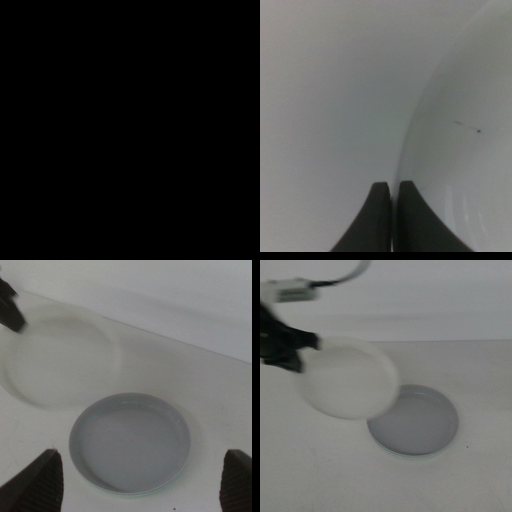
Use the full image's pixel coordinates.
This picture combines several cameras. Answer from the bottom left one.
* **measured fingertip distance to the grey bowl near <130, 443>:** 0.40 m
